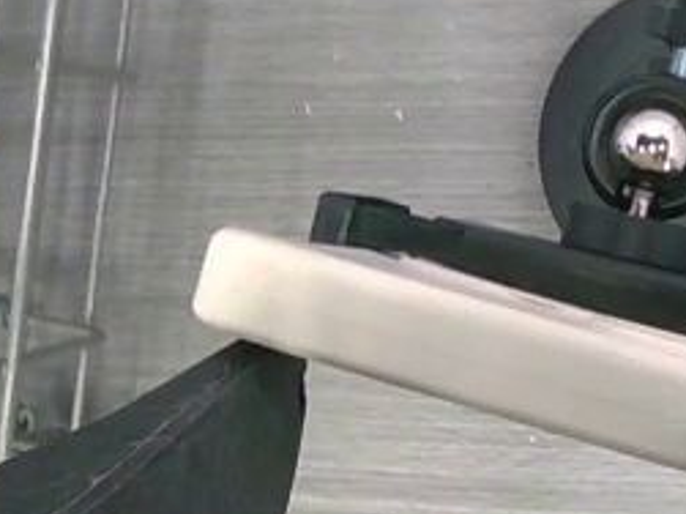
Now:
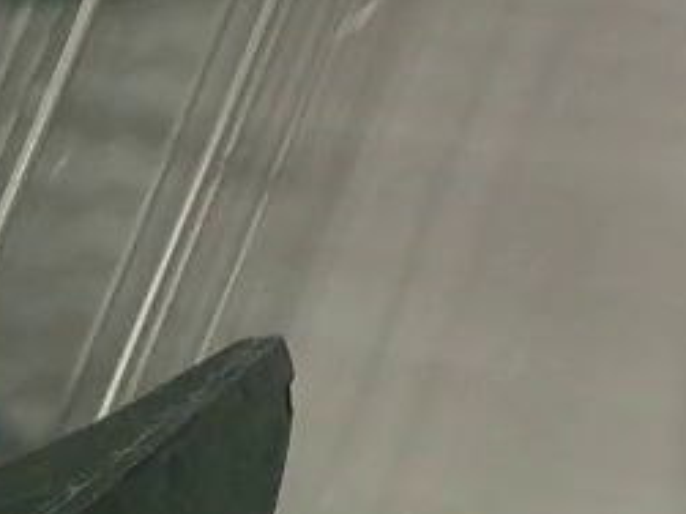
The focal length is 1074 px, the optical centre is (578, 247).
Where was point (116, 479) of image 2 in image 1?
on the gripper
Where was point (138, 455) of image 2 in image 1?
on the gripper
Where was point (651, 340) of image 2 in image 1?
out of view
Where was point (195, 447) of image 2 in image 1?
on the gripper
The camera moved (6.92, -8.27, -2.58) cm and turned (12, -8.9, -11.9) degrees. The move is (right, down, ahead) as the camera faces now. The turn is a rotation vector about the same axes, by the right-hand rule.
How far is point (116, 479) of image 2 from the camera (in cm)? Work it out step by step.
Same point in image 1: it moves with the camera, so can't triangulate
Estimated depth ≈ 9.5 cm
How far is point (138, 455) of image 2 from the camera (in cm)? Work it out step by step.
Same point in image 1: it moves with the camera, so can't triangulate
Estimated depth ≈ 10.1 cm
